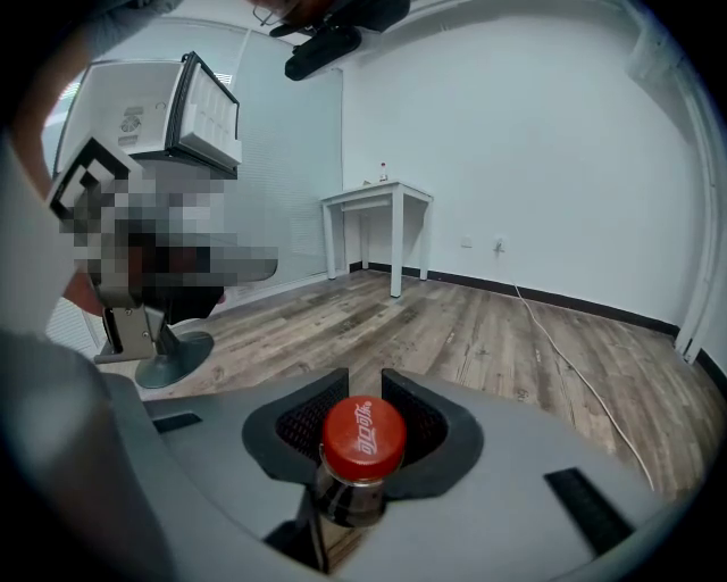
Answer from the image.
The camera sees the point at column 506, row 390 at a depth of 40.5 centimeters.
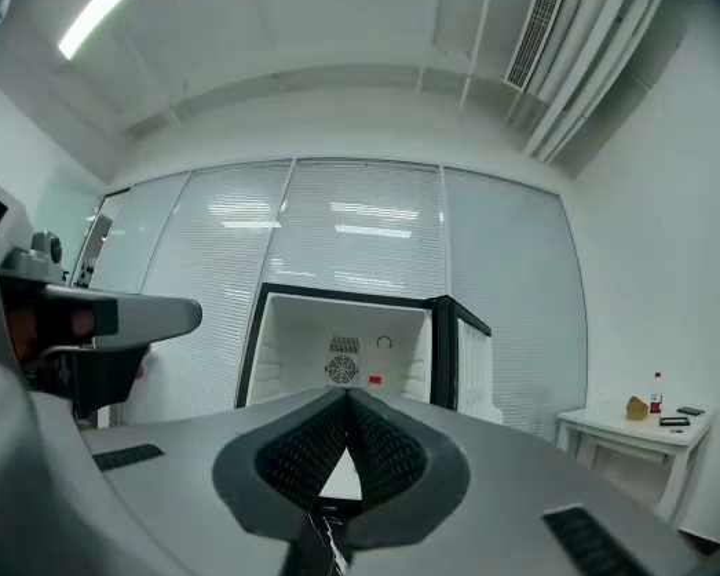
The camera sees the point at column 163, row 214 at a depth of 135.5 centimeters.
